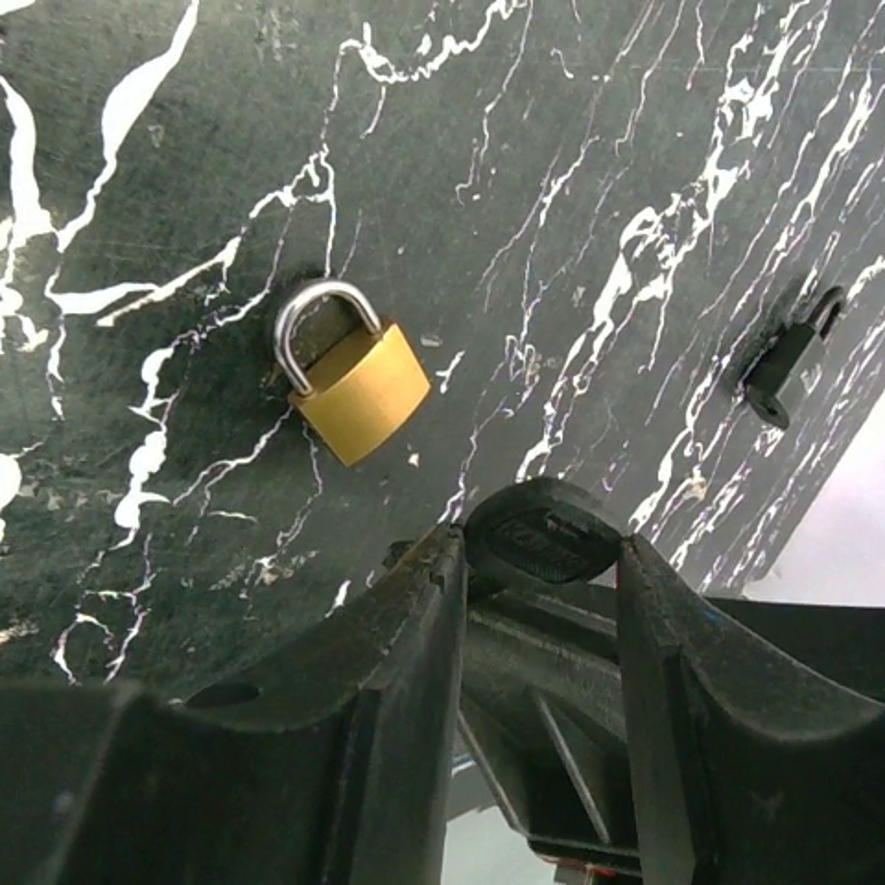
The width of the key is 28 millimeters.
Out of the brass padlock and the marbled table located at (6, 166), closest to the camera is the marbled table.
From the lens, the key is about 141 millimeters away.
